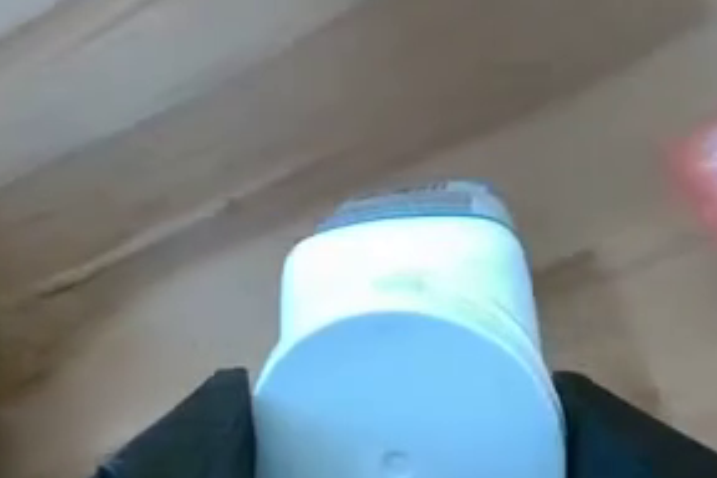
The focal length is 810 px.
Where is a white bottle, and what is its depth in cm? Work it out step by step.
Pixel: (407, 429)
Edges: (254, 406), (555, 397)
Apparent span = sqrt((555 - 254)^2 + (406 - 397)^2) = 301 px
True span ≈ 3.4 cm
Depth = focal length * true span / apparent span = 810 * 3.4 / 301 = 9.1 cm
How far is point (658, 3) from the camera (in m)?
0.167
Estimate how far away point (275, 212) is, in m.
0.190
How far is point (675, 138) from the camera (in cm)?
17.1
